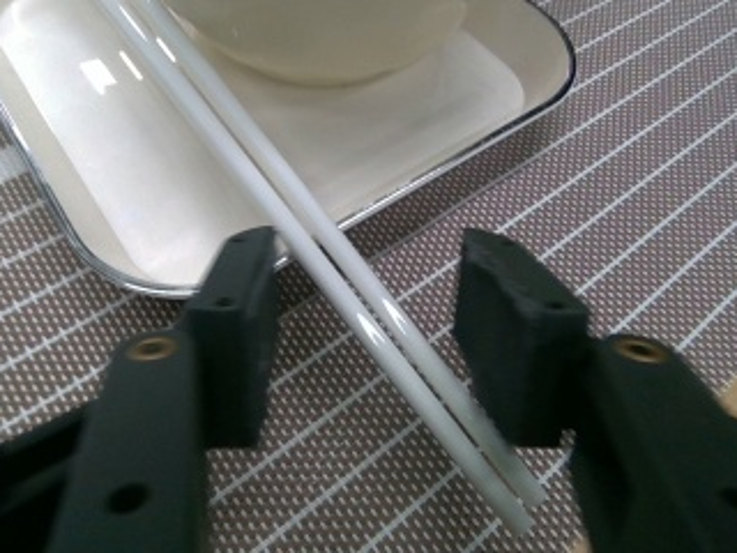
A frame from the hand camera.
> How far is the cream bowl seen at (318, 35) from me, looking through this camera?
12.1 centimeters.
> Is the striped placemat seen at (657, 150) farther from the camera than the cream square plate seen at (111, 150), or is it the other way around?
The striped placemat.
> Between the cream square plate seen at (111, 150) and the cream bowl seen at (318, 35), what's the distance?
6.5 centimeters.
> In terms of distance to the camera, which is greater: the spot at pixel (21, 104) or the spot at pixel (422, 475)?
The spot at pixel (21, 104).
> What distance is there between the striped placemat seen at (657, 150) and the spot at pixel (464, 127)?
6.3 centimeters.
